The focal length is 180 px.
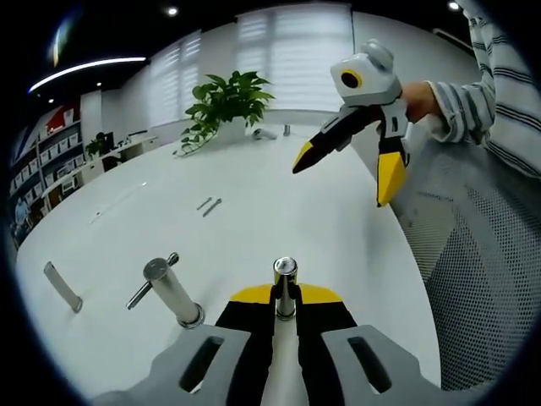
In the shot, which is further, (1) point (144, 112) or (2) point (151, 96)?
(1) point (144, 112)

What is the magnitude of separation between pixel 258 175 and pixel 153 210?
0.775 ft

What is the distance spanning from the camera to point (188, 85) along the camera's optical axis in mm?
2246

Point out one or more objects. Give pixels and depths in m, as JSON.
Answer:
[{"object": "cotter pin", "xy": [150, 281], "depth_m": 0.077}, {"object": "potted plant", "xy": [226, 105], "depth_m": 0.642}]

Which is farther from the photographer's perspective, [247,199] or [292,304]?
[247,199]

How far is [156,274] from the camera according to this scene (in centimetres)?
8.1

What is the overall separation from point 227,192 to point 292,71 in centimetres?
237.0

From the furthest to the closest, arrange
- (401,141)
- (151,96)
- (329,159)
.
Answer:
1. (151,96)
2. (329,159)
3. (401,141)

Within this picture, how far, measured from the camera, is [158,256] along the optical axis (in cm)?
17.2

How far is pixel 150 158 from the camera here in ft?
2.166

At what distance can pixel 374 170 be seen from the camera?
221.5 centimetres

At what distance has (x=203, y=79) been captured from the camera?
2167 millimetres

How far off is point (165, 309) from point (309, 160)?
0.248 meters

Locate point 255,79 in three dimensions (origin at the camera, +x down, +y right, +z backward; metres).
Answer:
(-0.616, -0.132, -0.706)

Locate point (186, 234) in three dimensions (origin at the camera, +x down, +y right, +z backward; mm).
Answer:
(37, -128, -212)

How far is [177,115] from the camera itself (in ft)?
8.432

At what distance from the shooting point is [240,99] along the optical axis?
65.6cm

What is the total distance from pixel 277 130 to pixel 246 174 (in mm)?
962
